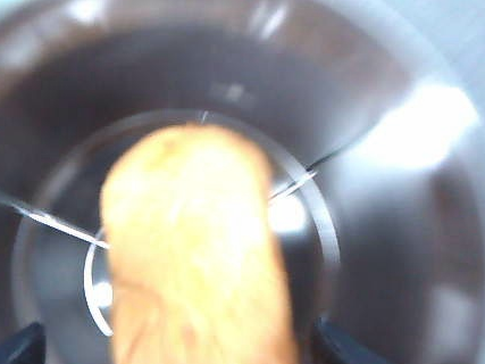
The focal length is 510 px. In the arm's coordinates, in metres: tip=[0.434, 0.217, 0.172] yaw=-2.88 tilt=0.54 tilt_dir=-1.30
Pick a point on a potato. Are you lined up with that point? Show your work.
Potato: pixel (197, 286)
Going straight down, the gripper lands at: (181, 337)
Error right in the picture ≈ 0.003 m
Error up in the picture ≈ 0.013 m
Picture right, in the arm's axes = (cos(yaw), sin(yaw)) = (cos(-2.88), sin(-2.88)) = (-0.966, -0.259)
Picture up, in the arm's axes = (-sin(yaw), cos(yaw)) = (0.259, -0.966)
Move = error right × picture right + error up × picture up = 0.003 × (-0.966, -0.259) + 0.013 × (0.259, -0.966) = (0.000, -0.013) m
New position = tip + move = (0.434, 0.217) + (0.000, -0.013) = (0.434, 0.204) m
Distance to move = √(0.000² + (-0.013)²) = 0.013 m
Lined up (within 0.02 m)? 0.013 < 0.02, so yes
